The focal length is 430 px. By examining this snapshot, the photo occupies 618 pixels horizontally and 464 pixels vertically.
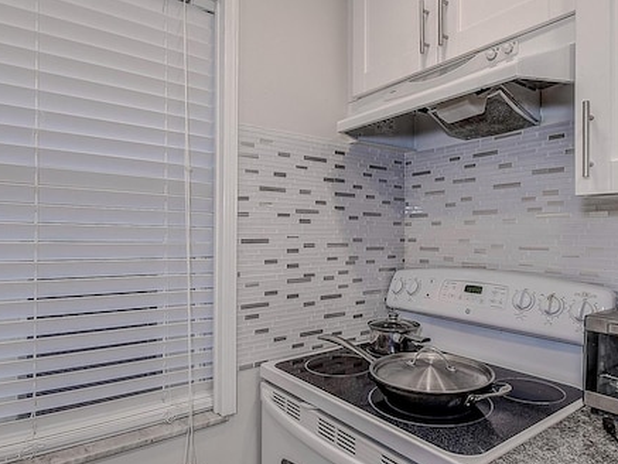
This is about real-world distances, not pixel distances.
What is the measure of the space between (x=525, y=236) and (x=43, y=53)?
144 centimetres

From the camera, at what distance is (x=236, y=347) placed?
4.44 ft

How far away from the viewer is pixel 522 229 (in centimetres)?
133

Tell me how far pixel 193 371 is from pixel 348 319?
581 millimetres

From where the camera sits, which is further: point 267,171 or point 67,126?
point 267,171

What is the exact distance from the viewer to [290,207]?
147 centimetres

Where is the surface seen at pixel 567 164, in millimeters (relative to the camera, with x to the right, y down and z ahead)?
(762, -198, 1200)

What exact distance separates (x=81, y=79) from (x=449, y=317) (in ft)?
4.28

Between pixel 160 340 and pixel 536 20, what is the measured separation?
1.30 meters

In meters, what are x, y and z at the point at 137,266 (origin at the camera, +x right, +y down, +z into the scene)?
(-0.47, 0.10, 1.25)

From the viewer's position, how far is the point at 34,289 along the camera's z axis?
1.11m

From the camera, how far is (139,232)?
125cm

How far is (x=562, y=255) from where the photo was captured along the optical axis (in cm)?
122

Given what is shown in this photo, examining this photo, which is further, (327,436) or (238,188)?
(238,188)

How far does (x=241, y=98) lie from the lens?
1.37 m

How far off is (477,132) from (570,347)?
72 centimetres

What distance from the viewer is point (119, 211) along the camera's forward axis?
1226 millimetres

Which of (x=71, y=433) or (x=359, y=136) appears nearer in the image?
(x=71, y=433)

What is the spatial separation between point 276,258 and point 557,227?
88 centimetres

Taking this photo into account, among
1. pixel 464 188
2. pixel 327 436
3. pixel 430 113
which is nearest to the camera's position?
pixel 327 436

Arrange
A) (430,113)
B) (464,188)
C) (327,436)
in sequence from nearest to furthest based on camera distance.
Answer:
(327,436), (430,113), (464,188)

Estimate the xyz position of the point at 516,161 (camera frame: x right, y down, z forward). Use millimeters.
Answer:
(678, -228, 1341)

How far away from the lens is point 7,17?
1089mm
